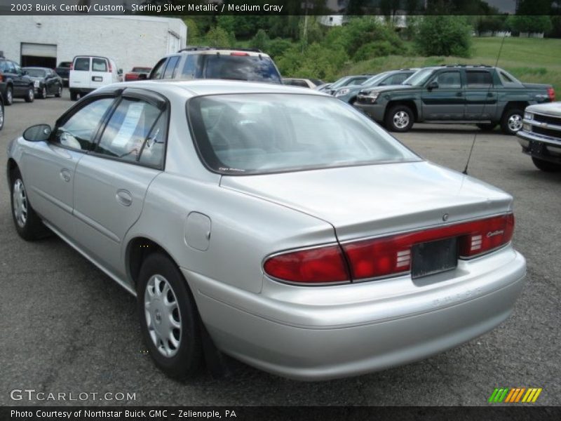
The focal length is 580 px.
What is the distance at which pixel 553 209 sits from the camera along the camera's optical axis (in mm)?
7047

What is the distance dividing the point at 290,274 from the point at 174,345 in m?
0.93

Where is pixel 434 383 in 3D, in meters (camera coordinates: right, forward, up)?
(0.80, 3.03, -0.90)

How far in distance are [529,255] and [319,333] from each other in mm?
3599

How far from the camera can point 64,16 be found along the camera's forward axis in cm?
4709

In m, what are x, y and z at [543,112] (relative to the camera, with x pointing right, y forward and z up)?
(3.94, 8.78, 1.47)

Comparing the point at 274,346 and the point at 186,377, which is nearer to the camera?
the point at 274,346

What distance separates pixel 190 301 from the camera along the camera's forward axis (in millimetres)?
2732

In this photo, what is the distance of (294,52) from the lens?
56781mm

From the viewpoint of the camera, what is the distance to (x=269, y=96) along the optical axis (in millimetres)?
3541

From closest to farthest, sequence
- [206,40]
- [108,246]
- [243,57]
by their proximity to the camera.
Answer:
[108,246] → [243,57] → [206,40]

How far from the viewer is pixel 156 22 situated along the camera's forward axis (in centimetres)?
4653

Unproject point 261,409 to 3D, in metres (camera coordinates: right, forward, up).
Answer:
(-0.09, 2.76, -0.94)

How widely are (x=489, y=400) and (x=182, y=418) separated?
150 cm

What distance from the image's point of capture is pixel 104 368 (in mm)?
3068

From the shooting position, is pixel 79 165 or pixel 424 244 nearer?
pixel 424 244

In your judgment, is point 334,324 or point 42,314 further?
point 42,314

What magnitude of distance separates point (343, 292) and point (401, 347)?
36 cm

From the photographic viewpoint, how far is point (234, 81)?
3896mm

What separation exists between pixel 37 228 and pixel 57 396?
2575mm

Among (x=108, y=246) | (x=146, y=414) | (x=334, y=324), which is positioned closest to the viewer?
(x=334, y=324)

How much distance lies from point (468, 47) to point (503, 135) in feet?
124

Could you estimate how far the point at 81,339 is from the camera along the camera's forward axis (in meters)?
3.38
